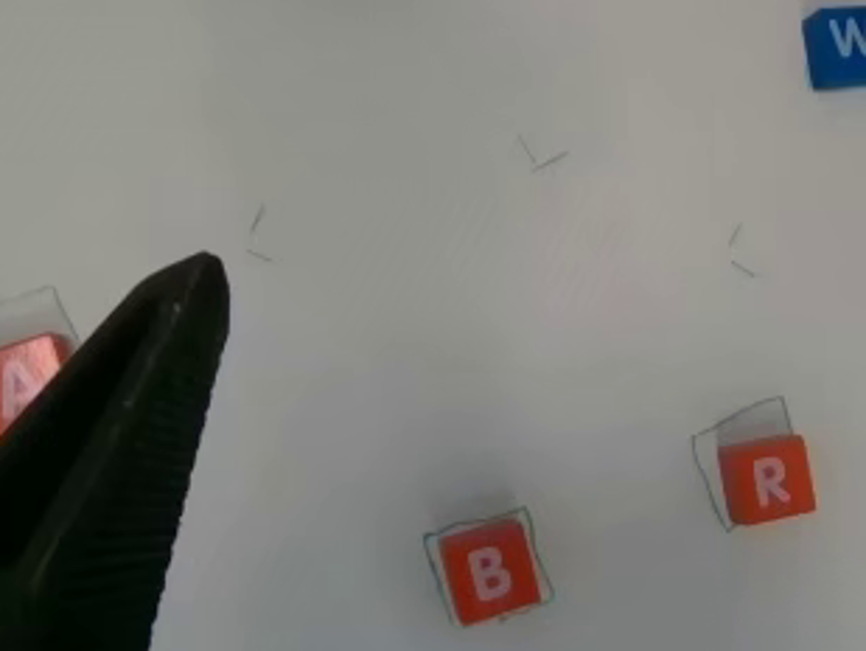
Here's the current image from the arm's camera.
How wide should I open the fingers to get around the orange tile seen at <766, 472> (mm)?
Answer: around 33 mm
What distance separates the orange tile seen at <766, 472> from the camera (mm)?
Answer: around 339 mm
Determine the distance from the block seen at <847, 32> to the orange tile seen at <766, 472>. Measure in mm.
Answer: around 178 mm
